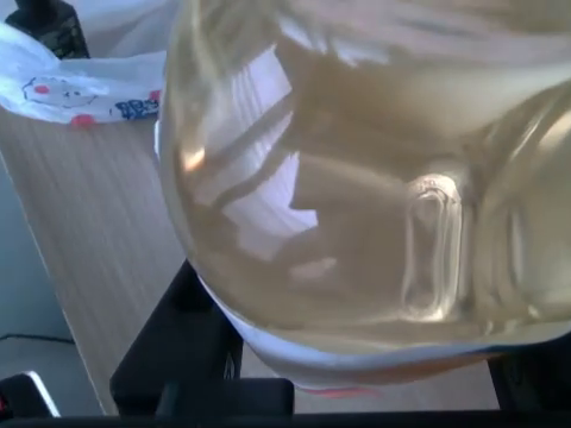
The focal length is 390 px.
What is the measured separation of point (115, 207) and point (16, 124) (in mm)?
155

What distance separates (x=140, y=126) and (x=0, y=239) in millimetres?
869

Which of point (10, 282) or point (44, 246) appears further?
point (10, 282)

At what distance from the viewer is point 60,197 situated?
0.427 m

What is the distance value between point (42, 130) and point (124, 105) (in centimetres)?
10.1

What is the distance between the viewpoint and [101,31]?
0.520 meters

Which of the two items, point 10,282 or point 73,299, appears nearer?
point 73,299

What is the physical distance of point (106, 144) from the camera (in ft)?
1.546

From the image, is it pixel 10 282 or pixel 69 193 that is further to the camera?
pixel 10 282

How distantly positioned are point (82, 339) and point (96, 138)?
9.15 inches

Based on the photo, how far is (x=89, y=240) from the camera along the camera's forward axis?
0.410m

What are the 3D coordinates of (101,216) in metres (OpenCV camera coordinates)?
(-0.192, 0.003, 0.425)

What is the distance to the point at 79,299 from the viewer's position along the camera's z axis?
38.0cm

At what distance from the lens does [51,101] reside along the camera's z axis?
432 millimetres

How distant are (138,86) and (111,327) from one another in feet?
0.823

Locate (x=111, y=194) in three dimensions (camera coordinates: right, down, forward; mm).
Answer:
(-189, -22, 441)

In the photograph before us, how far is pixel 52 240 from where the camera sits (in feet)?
1.320

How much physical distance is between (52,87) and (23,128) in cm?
7.8

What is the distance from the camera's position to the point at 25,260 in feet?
3.578

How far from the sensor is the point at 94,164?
455 millimetres

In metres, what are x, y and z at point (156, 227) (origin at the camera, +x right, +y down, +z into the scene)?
(-0.138, 0.014, 0.431)
